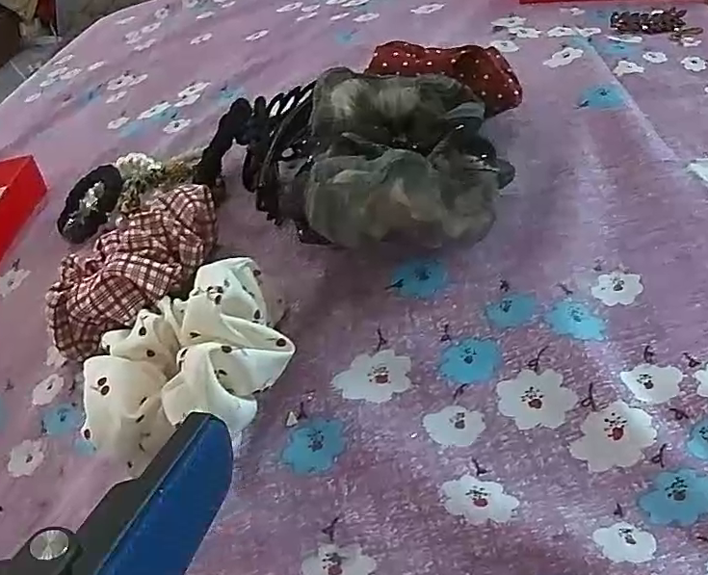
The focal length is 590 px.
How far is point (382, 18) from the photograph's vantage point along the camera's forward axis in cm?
47.5

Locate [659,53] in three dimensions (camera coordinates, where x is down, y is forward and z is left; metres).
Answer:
(-0.158, 0.337, -0.200)

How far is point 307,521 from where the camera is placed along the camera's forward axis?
0.577 feet

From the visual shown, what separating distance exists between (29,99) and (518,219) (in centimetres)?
57.3

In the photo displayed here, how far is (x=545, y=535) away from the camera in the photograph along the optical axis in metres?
0.153

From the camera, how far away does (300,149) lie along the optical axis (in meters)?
0.278

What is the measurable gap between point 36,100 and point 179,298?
0.467 meters

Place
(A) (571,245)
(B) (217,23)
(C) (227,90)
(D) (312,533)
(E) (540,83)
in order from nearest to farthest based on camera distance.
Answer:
(D) (312,533) → (A) (571,245) → (E) (540,83) → (C) (227,90) → (B) (217,23)

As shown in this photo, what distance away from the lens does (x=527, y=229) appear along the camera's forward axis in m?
0.245

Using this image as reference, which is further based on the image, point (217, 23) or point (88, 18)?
point (88, 18)

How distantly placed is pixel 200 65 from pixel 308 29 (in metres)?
0.102

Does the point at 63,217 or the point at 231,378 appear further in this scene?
the point at 63,217

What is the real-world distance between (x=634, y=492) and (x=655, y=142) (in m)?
0.189

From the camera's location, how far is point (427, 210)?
21.5 centimetres

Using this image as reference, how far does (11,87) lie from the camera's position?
161.6cm

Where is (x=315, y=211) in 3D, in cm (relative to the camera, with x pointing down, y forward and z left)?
(-2.7, 21.4, 1.4)

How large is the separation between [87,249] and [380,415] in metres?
0.209

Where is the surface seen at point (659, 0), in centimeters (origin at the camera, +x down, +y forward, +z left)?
(-24.3, 40.6, -24.8)

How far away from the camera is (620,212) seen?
0.781 feet

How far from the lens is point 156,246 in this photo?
0.241m

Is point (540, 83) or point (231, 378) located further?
point (540, 83)

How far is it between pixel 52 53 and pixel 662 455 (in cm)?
214.8

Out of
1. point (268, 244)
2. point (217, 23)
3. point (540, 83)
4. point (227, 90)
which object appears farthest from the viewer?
point (217, 23)
